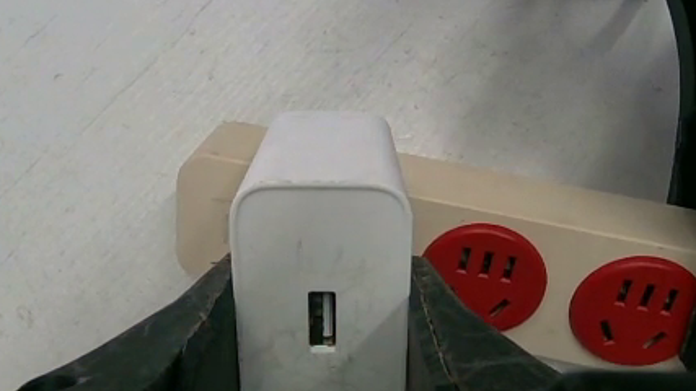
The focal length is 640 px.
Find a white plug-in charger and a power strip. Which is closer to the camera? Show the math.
White plug-in charger: pixel (321, 224), depth ~ 11.6 cm
Power strip: pixel (589, 237), depth ~ 17.5 cm
Comparison: 11.6 < 17.5
Closer to the camera: white plug-in charger
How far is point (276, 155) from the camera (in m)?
0.127
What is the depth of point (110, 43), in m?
0.252
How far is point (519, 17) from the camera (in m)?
0.250
